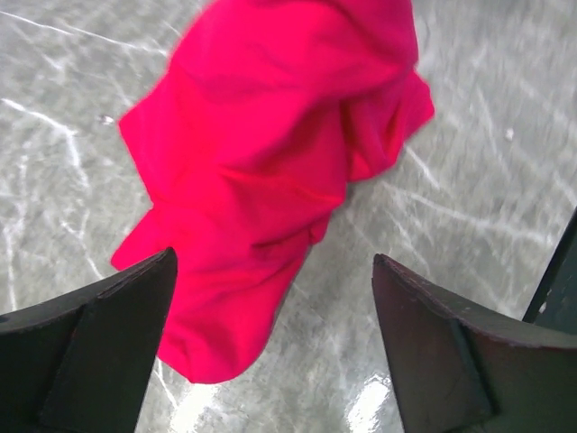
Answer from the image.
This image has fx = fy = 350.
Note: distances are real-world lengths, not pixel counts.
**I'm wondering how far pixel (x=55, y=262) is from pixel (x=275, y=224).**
21.2 centimetres

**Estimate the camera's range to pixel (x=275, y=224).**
27.1 centimetres

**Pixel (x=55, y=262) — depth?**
31.9 centimetres

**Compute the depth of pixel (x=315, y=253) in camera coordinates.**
30.0 centimetres

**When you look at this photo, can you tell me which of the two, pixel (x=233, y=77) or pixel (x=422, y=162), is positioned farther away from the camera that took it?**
pixel (x=422, y=162)

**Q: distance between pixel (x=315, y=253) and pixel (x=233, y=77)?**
15.3 centimetres

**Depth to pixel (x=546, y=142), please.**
30.7 centimetres

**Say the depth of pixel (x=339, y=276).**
29.3 centimetres

